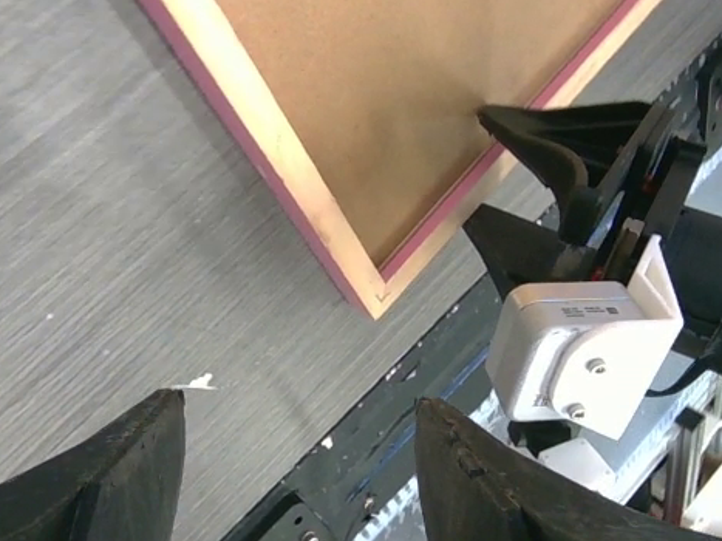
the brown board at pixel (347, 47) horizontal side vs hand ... right
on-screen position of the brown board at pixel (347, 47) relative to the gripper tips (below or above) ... above
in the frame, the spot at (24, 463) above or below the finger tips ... below
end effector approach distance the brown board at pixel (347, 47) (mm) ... 175
